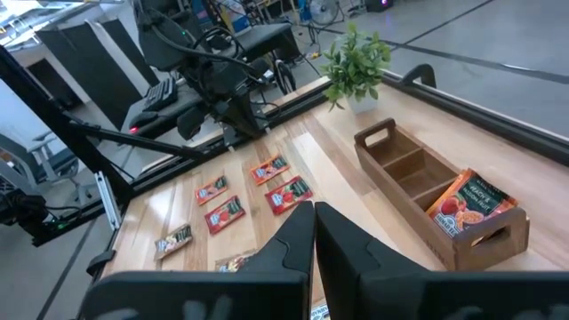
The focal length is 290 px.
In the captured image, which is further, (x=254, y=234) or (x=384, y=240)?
(x=254, y=234)

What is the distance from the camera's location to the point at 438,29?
122.18 inches

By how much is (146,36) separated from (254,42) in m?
0.768

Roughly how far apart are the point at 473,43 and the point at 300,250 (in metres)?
3.185

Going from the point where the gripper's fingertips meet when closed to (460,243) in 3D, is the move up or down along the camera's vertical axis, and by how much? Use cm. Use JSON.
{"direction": "down", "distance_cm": 5.7}

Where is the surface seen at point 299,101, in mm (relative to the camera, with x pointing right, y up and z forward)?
(36, 166, 797)

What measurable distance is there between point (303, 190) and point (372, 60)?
0.946 ft

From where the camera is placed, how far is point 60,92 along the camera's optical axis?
422.6 centimetres

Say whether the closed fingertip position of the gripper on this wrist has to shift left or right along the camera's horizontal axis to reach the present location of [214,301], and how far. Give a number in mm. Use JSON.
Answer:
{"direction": "left", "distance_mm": 20}

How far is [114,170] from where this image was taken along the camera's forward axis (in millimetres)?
729

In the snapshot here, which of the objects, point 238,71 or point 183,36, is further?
point 238,71

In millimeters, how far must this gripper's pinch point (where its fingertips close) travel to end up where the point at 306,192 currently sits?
395

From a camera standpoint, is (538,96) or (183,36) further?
(538,96)

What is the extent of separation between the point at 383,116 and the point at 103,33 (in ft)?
16.264

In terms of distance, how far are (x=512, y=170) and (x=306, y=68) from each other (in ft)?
11.284

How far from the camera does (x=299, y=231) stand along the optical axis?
0.259ft

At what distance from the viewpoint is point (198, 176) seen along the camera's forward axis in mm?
717

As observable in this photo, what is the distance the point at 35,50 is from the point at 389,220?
533.3cm

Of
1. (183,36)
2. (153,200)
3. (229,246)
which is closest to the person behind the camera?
(183,36)

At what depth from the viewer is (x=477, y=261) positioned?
0.286 metres

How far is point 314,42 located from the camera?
430.2 centimetres

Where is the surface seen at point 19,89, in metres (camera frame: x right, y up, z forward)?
(-0.545, 0.149, 0.586)

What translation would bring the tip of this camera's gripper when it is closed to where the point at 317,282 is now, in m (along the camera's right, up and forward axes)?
(0.029, -0.131, 0.250)

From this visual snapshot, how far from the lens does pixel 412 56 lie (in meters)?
2.828

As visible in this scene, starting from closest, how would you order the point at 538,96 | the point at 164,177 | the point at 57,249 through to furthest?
the point at 164,177 → the point at 538,96 → the point at 57,249

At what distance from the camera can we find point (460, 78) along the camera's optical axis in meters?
2.183

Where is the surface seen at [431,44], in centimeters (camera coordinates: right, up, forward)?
(146.5, 118.9, 288.7)
